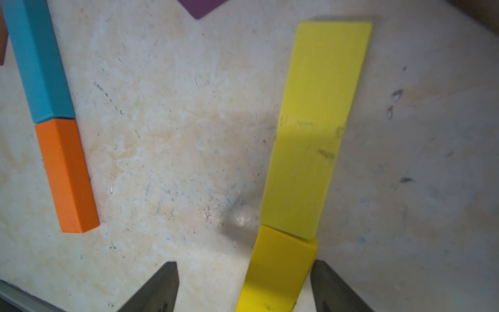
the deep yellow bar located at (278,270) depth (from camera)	9 cm.
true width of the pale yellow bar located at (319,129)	3 cm.
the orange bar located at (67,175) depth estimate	14 cm.
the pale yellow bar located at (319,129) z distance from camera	8 cm.
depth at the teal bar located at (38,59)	13 cm.
